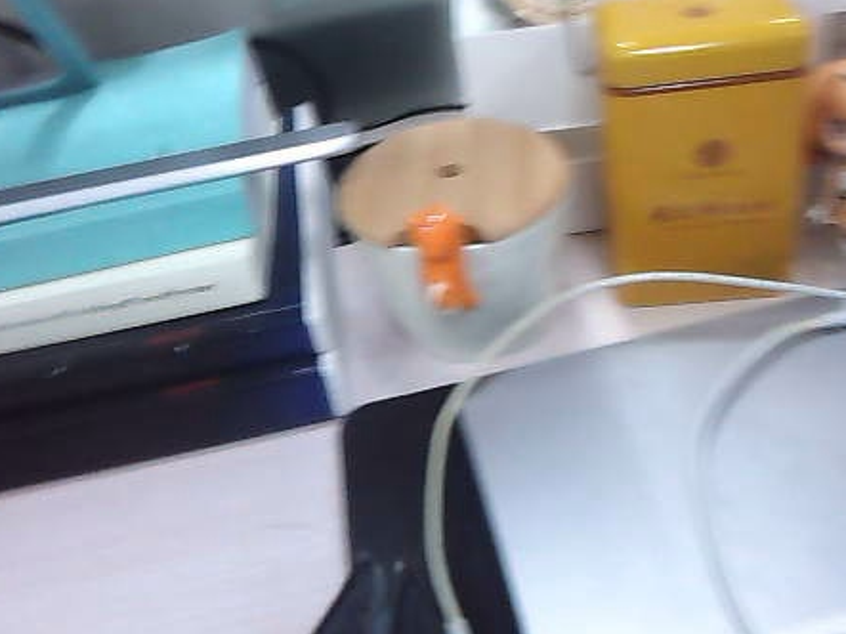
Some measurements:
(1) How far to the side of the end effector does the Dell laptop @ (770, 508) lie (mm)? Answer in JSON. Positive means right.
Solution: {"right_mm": 105}
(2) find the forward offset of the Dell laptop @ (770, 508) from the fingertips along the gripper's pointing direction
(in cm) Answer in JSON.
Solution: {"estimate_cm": 14.1}
